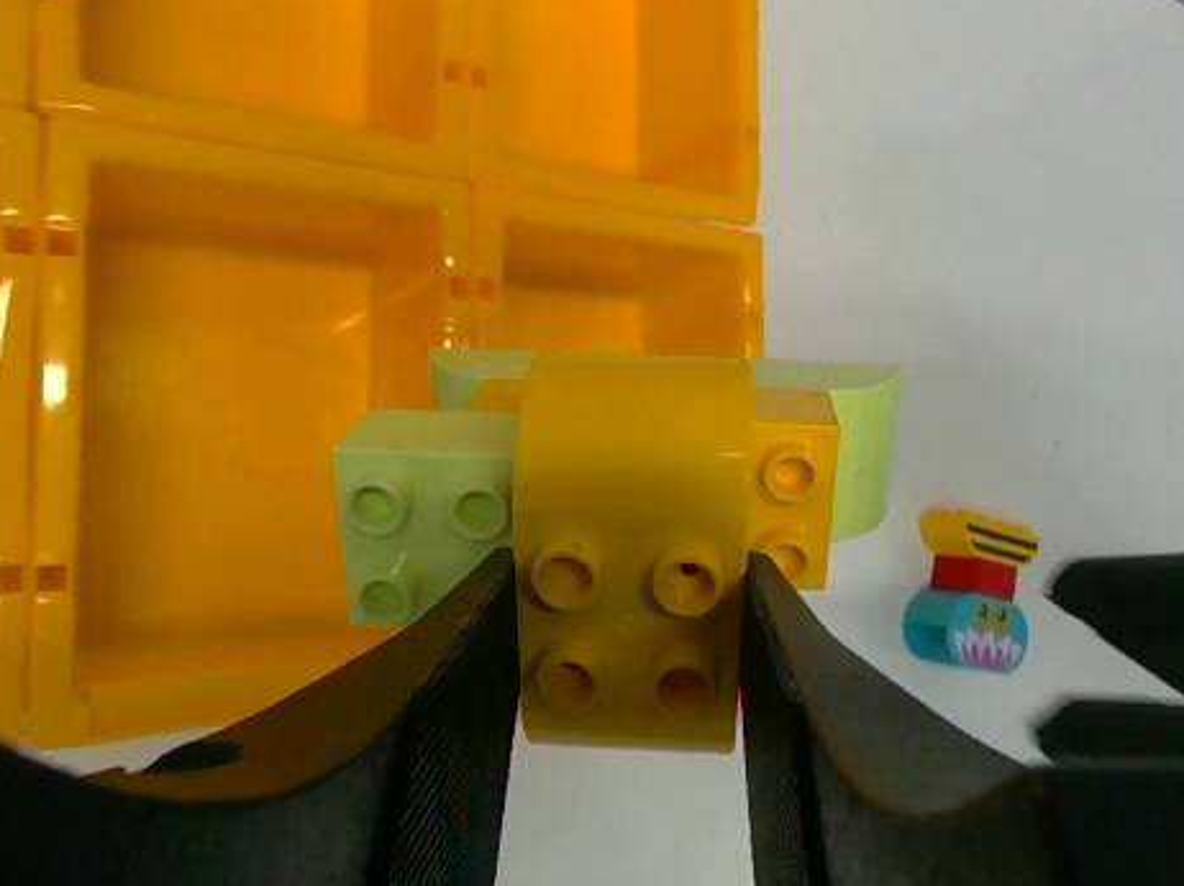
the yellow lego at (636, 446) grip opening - 31 mm
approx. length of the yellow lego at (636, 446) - 56 mm
